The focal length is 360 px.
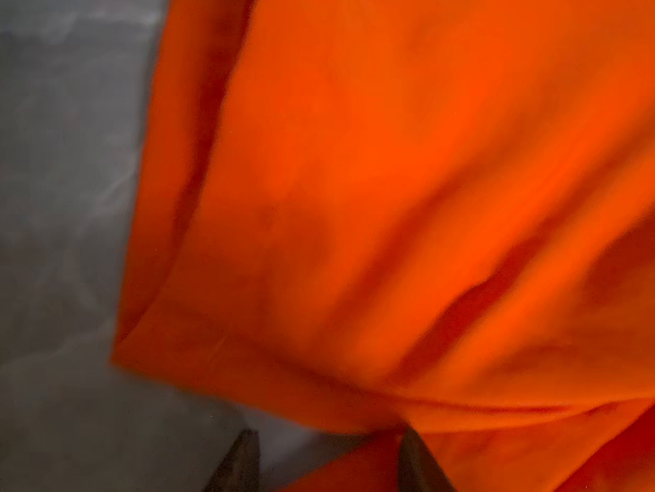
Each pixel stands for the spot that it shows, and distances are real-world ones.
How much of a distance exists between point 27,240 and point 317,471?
9.8 centimetres

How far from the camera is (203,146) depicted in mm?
100

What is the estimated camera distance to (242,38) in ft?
0.336

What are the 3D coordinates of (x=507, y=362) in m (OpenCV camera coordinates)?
(0.052, 0.032, 0.102)

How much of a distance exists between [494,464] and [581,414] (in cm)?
2.9

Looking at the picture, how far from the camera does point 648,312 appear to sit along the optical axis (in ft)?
0.334

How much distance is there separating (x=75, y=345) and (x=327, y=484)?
0.250 feet

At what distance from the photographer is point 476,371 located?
101 mm

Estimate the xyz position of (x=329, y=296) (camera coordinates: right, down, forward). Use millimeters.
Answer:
(0, 13, 100)

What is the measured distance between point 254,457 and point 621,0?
176 mm

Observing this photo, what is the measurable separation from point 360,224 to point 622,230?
8.3 centimetres

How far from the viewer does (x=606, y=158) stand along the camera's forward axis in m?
0.110

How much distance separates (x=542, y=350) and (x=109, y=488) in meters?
0.124

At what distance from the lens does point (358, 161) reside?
0.101 metres

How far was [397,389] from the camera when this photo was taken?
101 millimetres

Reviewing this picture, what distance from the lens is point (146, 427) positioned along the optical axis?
9.5cm

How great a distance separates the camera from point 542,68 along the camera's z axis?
0.363ft

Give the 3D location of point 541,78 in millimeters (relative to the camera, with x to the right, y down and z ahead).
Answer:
(67, -49, 110)
